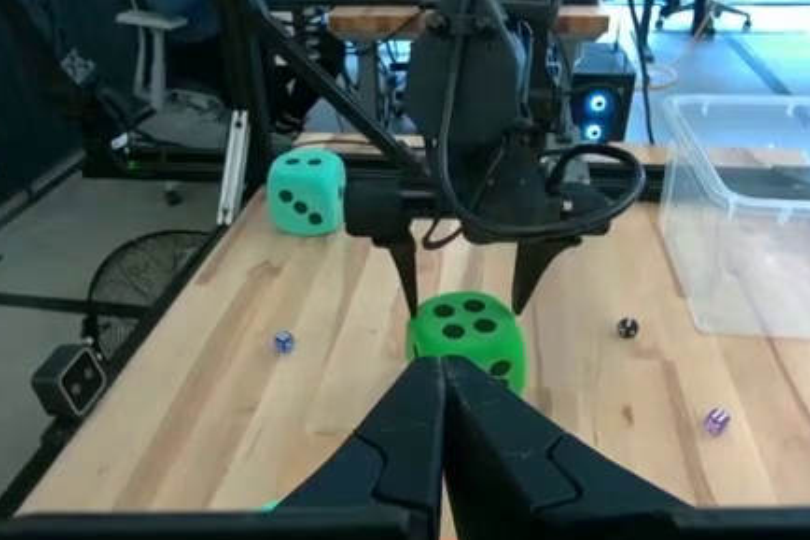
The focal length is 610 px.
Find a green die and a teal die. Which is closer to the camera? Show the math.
Green die: at (463, 326), depth ≈ 46.7 cm
Teal die: at (307, 176), depth ≈ 69.6 cm
Compare the depths: 46.7 < 69.6
Closer: green die
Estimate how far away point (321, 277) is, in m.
0.666
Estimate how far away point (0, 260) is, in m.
2.272
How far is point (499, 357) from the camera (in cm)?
44.7
